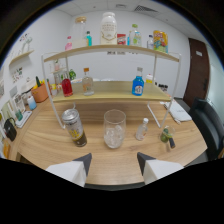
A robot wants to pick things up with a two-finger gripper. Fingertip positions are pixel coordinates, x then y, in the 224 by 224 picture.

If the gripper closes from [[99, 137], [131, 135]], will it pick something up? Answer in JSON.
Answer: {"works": false, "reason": "misses"}

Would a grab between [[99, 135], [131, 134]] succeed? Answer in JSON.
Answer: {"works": false, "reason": "slips"}

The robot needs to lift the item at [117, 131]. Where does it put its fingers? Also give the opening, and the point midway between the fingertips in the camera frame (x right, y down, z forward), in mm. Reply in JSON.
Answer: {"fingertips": [[101, 129], [127, 129]], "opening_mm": 73, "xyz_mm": [7, 47, 244]}

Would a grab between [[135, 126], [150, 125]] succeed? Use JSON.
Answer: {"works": true}

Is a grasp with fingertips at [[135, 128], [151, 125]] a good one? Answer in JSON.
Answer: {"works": true}

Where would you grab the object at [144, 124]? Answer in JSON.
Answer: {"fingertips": [[135, 128], [151, 125]]}

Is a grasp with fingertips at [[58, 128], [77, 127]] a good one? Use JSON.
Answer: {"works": false, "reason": "slips"}

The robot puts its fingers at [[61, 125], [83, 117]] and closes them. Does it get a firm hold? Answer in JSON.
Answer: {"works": true}

